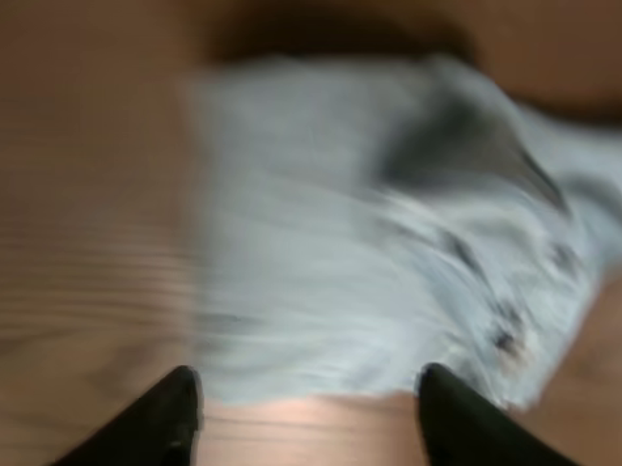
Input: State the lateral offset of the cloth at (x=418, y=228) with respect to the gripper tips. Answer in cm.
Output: 6.0 centimeters right
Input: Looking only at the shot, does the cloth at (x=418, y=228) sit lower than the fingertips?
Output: no
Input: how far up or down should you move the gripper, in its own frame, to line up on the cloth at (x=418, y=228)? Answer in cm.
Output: 2.8 centimeters down
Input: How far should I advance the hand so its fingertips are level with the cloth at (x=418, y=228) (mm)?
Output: 143 millimeters
